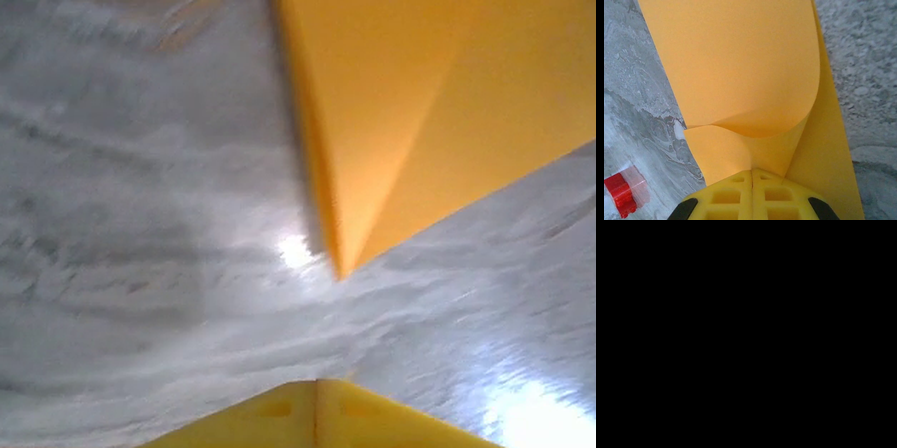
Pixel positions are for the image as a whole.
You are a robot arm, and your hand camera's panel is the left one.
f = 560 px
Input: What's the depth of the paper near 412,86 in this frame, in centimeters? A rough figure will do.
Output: 11
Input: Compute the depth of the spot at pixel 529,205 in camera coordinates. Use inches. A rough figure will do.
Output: 5
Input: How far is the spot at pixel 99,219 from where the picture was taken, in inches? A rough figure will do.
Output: 3
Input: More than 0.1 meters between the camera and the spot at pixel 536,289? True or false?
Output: True
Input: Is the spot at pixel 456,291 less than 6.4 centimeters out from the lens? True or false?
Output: False
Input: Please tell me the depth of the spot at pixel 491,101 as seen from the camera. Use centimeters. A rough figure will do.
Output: 12
